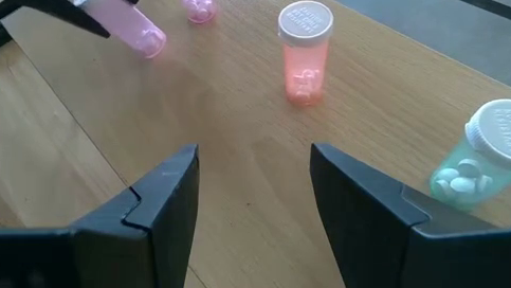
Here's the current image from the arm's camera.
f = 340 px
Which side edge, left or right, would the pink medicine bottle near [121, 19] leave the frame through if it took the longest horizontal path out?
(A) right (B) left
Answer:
A
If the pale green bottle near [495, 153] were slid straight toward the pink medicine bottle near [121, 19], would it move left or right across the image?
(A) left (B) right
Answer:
A
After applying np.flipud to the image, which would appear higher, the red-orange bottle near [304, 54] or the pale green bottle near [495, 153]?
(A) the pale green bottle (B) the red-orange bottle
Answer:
A
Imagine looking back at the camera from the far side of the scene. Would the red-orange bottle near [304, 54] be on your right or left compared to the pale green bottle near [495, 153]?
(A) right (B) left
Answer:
A
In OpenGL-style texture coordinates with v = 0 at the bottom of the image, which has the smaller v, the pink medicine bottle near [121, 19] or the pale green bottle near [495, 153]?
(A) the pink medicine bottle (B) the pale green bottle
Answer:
B
